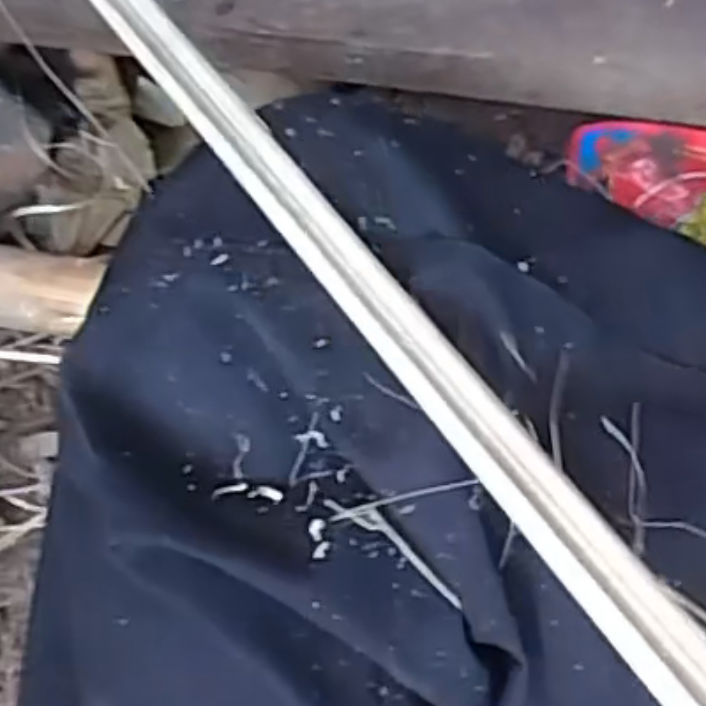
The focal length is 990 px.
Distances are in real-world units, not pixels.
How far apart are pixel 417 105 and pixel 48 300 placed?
24.6 centimetres

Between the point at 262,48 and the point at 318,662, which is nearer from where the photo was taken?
the point at 318,662

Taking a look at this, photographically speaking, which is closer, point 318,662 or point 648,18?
point 318,662

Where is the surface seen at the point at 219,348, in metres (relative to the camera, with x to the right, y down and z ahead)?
(-0.043, -0.002, 0.322)

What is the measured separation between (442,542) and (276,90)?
363 mm

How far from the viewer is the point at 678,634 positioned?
246 millimetres

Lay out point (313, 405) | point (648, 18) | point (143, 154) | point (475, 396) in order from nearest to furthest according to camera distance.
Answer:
1. point (475, 396)
2. point (313, 405)
3. point (648, 18)
4. point (143, 154)

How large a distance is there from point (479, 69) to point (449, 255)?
0.841 ft

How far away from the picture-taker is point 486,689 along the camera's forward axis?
1.100ft

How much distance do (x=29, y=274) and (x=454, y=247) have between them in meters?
0.29

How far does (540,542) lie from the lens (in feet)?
0.84

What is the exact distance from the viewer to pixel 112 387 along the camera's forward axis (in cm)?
32.7

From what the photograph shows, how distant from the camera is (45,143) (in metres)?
0.59

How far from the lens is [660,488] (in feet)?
1.05

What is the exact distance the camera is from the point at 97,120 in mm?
627

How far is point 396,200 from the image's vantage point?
1.083 feet

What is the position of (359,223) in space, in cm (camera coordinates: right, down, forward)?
(0.2, -4.4, 32.9)

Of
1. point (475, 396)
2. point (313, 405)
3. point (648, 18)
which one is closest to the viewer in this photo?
point (475, 396)

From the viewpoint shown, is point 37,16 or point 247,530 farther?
point 37,16

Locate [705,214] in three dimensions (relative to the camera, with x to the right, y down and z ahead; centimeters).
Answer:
(20.3, -8.0, 56.0)

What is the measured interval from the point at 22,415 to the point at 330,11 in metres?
0.28

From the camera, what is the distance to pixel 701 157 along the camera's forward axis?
54.4 cm

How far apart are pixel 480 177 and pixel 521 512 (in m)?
0.14
